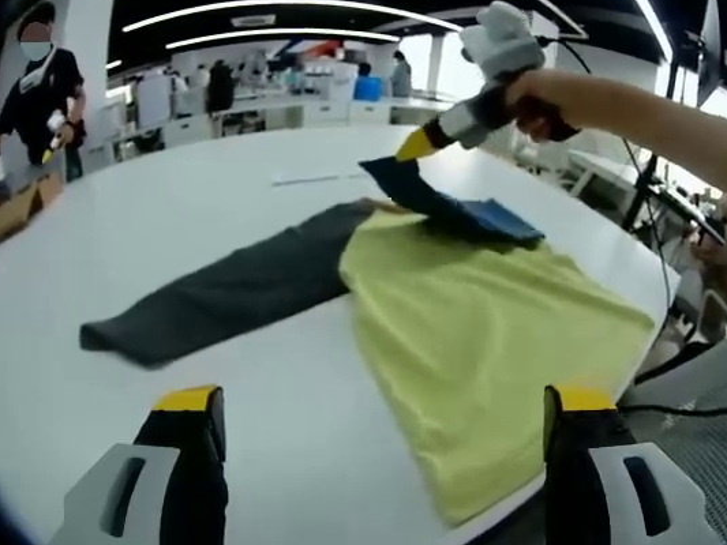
how far away is the surface at (x=270, y=256) from the camera in this shot
(in inches)
Answer:
12.5 inches.
how far away is the surface at (x=568, y=119) from the camera in this shot
(in inches)
Answer:
7.1 inches.
how far away is the surface at (x=632, y=251) from the camera in this shot
(in inches)
Answer:
16.3 inches.
how far away is the surface at (x=218, y=383) from the camera in this shot
(in inches)
Answer:
7.9 inches.
how far away is the surface at (x=438, y=334) from the camera in this shot
(in inches)
Answer:
9.7 inches.
